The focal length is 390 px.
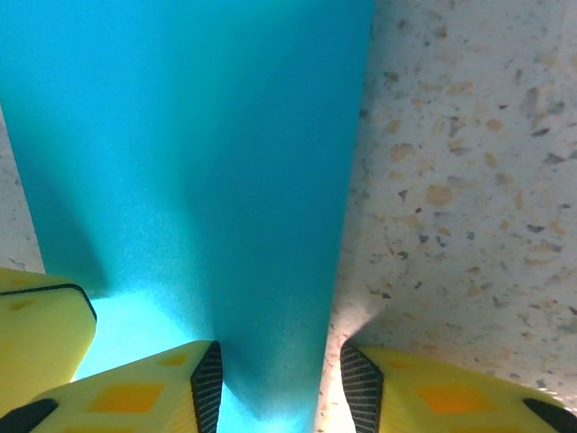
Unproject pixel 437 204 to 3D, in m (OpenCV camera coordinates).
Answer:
(0.027, -0.002, 0.069)

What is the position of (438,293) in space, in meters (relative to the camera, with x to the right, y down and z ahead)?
(0.030, 0.015, 0.077)

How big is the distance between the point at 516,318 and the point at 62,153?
107mm

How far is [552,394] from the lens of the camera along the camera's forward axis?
7.8 centimetres

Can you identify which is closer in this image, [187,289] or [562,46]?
[562,46]

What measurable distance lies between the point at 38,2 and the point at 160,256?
6.1cm

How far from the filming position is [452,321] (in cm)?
7.8

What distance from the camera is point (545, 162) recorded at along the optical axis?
61 mm

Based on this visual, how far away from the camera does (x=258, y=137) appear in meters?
0.074

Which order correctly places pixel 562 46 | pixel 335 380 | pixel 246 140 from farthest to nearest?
1. pixel 335 380
2. pixel 246 140
3. pixel 562 46

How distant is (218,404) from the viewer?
93 mm

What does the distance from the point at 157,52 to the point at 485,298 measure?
0.079 metres

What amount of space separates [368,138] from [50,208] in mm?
87

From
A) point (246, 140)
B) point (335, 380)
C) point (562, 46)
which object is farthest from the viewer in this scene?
point (335, 380)

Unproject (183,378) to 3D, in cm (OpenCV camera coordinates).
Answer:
(-1.9, 2.9, 6.9)

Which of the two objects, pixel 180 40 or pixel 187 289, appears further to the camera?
pixel 187 289

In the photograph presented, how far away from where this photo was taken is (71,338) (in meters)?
0.094

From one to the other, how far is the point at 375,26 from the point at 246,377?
90mm

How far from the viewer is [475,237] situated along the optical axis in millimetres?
70

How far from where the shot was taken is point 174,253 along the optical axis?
9.5 cm

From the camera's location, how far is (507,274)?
0.231 ft

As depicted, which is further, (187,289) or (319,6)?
(187,289)
